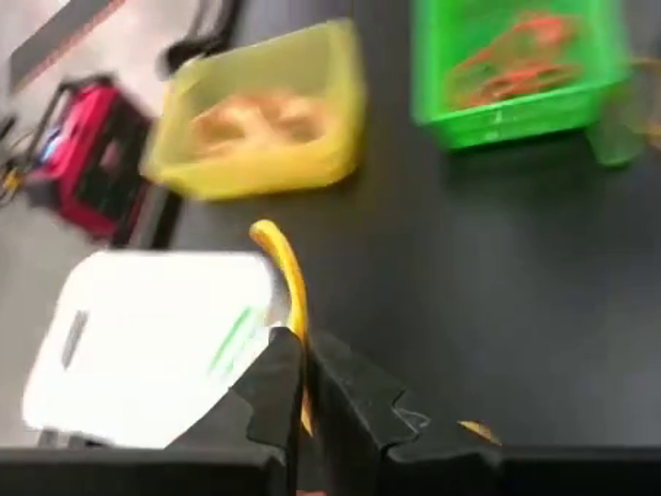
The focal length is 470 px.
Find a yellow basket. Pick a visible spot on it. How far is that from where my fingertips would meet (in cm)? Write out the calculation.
Where the fingertips would meet: at (304, 349), depth ≈ 11.0 cm
Yellow basket: at (307, 60), depth ≈ 42.5 cm
Forward = object depth − fingertip depth = 42.5 − 11.0 = 31.5 cm
Right of the fingertips ≈ 3.2 cm
Down from the fingertips ≈ -20.6 cm
Distance = √(forward² + right² + down²) = √(31.5² + 3.2² + (-20.6)²) = 37.8 cm
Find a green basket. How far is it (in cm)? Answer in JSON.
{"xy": [458, 24], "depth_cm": 39.3}
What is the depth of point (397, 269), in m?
0.350
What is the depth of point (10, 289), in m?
2.059
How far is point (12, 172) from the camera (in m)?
2.439
